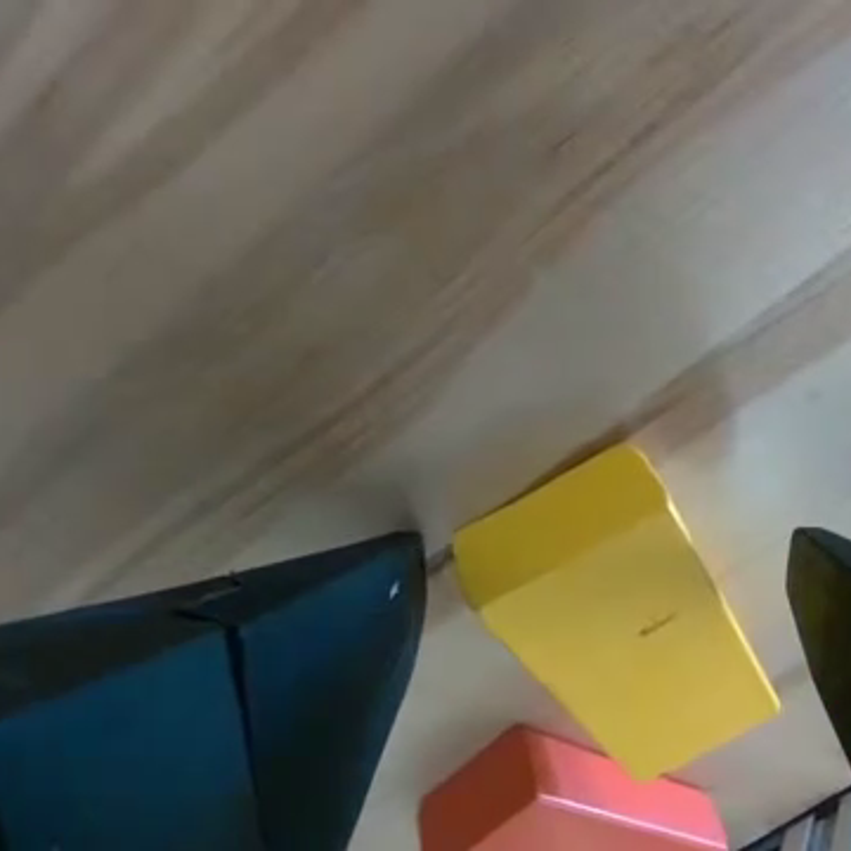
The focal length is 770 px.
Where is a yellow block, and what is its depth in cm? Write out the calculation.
Location: (589, 587)
Edges: (530, 670), (707, 573)
Apparent size = √((707 - 530)² + (670 - 573)²) = 202 px
Physical size ≈ 2.8 cm
Distance = focal length × physical size / apparent size = 770 × 2.8 / 202 = 10.7 cm
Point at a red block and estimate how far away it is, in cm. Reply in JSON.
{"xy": [542, 795], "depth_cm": 13.1}
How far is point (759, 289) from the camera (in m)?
0.10
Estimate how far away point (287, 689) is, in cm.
7.0
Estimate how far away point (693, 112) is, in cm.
8.1
